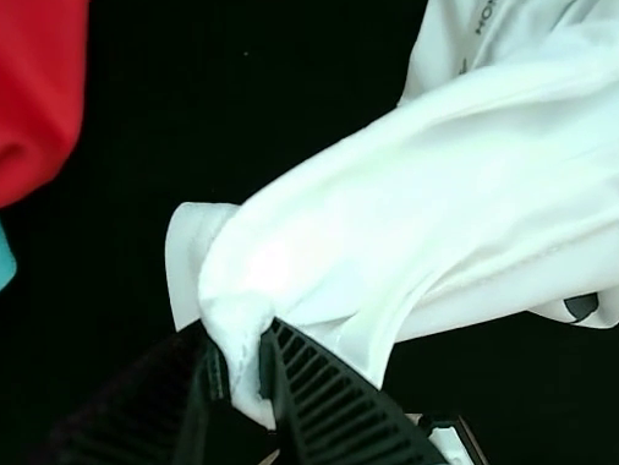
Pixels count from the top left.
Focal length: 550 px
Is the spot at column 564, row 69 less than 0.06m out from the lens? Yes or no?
No
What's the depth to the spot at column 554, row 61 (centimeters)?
15.6
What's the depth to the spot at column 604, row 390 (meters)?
0.285
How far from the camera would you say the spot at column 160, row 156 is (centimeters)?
20.3
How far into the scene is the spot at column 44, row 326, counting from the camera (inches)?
9.1
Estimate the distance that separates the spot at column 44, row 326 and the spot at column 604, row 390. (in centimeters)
27.2
